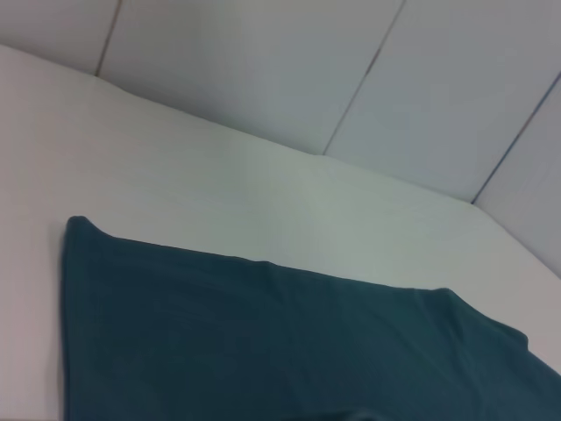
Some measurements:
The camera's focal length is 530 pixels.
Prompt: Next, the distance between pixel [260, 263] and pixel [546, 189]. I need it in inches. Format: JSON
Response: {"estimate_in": 28.0}

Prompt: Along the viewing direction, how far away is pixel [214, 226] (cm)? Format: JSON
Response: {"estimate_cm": 54.6}

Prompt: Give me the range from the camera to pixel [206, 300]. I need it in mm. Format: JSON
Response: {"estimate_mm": 428}

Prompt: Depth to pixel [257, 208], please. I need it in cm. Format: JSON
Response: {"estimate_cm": 63.0}

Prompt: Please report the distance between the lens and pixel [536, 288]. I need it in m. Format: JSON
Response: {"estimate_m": 0.825}

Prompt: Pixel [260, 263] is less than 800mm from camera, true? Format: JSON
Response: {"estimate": true}

